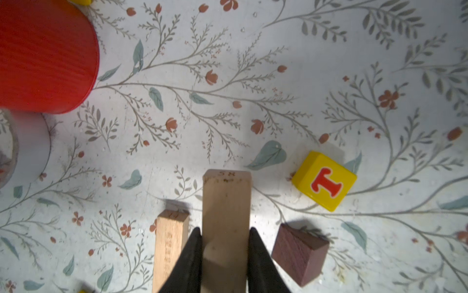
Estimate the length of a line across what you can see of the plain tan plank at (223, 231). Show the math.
Actual span: about 2.3 cm
Opposite edges: (202, 231), (248, 232)
Apparent span = sqrt((248 - 202)^2 + (232 - 231)^2) = 46 px
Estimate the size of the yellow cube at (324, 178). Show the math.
Actual span: about 2.8 cm
Opposite edges: (311, 198), (335, 162)
Apparent span = sqrt((335 - 311)^2 + (198 - 162)^2) = 43 px
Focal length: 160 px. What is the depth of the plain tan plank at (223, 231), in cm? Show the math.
Distance = focal length * actual span / apparent span = 160 * 2.3 / 46 = 8.0 cm
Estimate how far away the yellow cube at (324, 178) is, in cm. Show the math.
Distance = focal length * actual span / apparent span = 160 * 2.8 / 43 = 10.4 cm
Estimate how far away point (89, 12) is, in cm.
15.9
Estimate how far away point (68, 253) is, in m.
0.179
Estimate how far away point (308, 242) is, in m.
0.123
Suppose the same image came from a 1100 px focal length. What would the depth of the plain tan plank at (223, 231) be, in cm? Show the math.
Distance = focal length * actual span / apparent span = 1100 * 2.3 / 46 = 55.0 cm
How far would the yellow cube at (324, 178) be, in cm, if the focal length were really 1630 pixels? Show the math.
Distance = focal length * actual span / apparent span = 1630 * 2.8 / 43 = 106.1 cm
